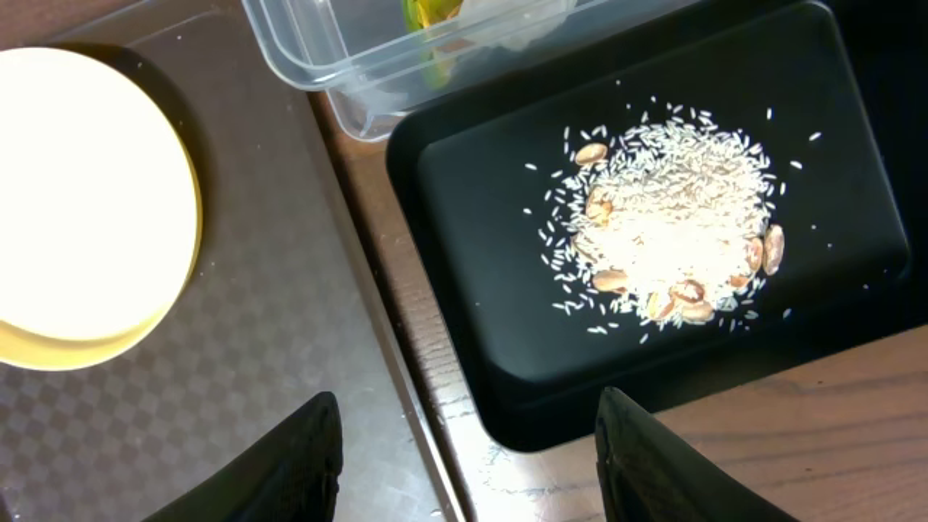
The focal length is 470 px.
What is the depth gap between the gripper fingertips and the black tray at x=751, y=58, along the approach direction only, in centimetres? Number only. 21.5
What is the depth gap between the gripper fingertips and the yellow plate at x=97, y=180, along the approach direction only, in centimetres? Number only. 20.6
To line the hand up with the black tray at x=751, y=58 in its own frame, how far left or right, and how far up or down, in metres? right 0.163, up 0.065
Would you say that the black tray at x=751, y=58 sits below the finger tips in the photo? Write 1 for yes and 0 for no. 0
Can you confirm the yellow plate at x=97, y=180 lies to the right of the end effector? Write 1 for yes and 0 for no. 0
